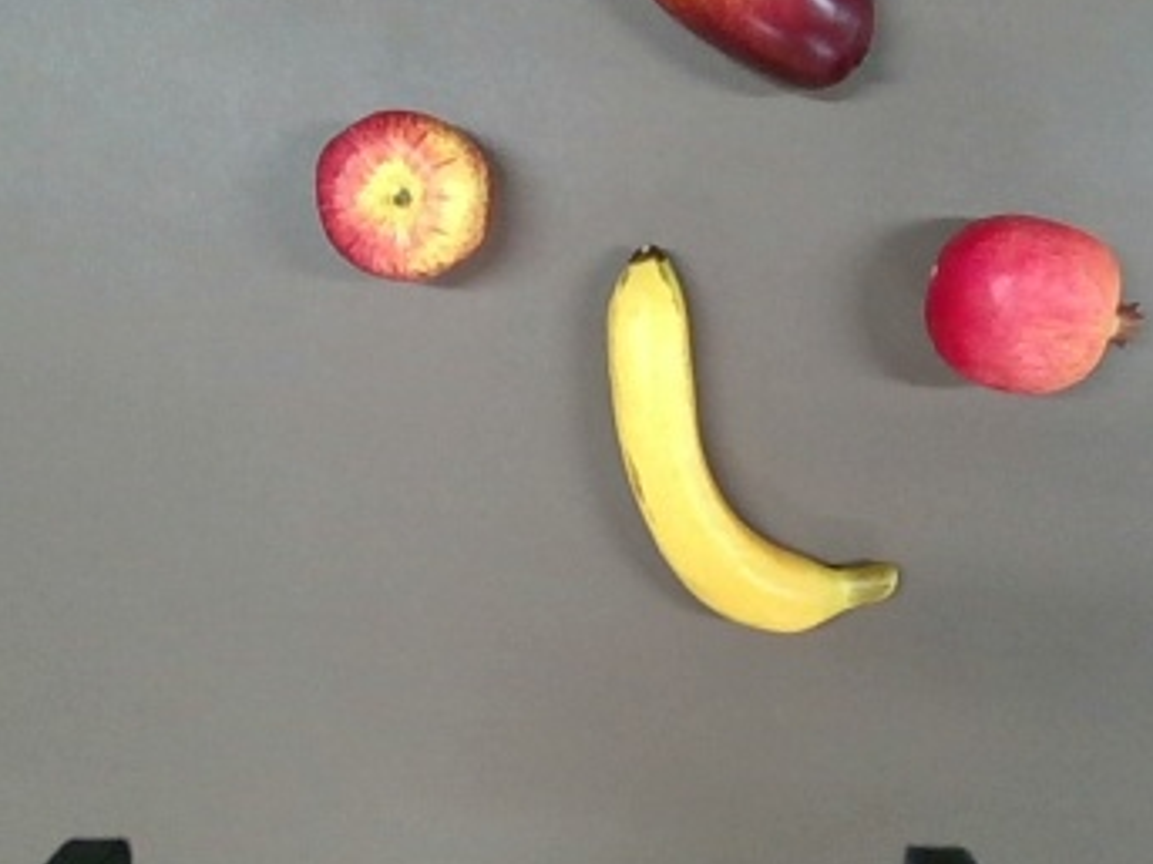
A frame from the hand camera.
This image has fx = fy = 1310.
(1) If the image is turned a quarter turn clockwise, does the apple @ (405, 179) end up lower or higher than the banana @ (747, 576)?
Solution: Higher.
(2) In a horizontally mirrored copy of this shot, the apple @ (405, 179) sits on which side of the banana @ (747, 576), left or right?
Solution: Right.
